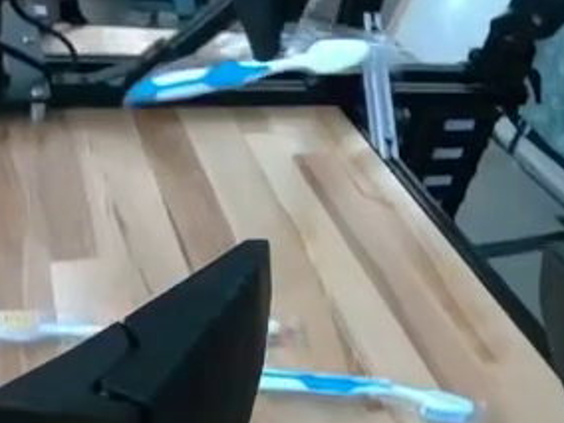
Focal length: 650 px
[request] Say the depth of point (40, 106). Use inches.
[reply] About 22.9 inches.
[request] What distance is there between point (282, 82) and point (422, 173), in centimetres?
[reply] About 23.3 centimetres.
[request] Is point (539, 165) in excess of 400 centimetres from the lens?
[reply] No.
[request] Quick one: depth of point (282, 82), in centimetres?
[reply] About 69.6 centimetres.
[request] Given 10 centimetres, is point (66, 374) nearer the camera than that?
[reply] Yes.
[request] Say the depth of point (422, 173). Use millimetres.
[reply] About 813 millimetres.
